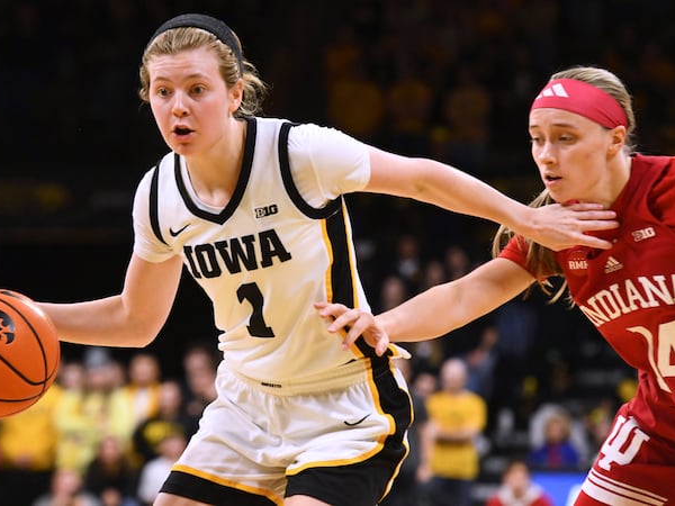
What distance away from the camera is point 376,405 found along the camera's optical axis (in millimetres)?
4351

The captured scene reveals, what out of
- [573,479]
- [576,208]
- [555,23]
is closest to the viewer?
[576,208]

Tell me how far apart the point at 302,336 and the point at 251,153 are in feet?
2.15

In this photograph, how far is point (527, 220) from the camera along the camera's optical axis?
4.27 meters

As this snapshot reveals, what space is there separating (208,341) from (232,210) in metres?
11.2

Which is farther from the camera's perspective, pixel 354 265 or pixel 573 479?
pixel 573 479

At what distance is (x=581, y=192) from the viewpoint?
434 centimetres

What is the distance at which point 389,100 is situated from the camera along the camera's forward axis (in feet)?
49.3

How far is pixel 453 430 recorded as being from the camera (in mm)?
11119

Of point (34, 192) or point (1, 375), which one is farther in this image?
point (34, 192)

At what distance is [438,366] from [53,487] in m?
3.85

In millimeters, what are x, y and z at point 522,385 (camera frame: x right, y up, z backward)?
(1838, -1313, -12379)

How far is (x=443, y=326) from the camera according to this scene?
4.59 meters

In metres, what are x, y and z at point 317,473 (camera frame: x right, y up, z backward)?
(-0.07, -0.74, -4.16)

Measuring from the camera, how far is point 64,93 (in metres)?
14.8

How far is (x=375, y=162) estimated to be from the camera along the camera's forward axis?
428 cm

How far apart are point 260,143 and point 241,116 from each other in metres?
0.23

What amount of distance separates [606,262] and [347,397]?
1017mm

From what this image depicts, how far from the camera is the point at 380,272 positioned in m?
13.5

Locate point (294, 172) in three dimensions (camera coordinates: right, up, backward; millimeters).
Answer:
(-147, 274, -4247)

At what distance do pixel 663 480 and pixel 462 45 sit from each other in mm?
11536

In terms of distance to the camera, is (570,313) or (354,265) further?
(570,313)

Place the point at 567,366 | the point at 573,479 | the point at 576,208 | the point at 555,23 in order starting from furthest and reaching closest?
the point at 555,23 > the point at 567,366 > the point at 573,479 > the point at 576,208
